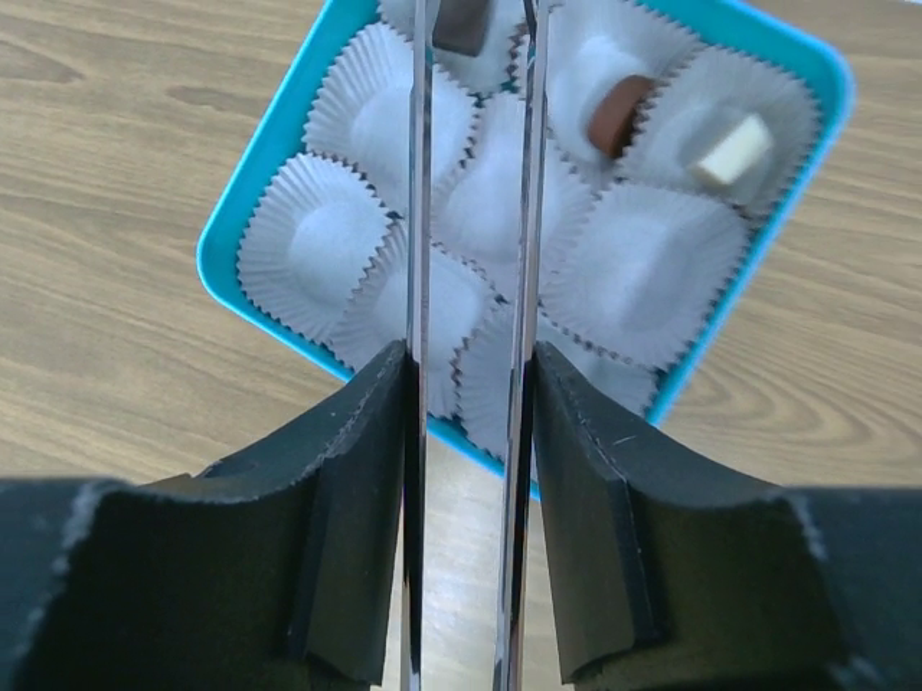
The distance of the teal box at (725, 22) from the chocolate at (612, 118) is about two inches.
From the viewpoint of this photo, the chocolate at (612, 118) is nine inches away.
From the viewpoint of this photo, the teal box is nine inches away.
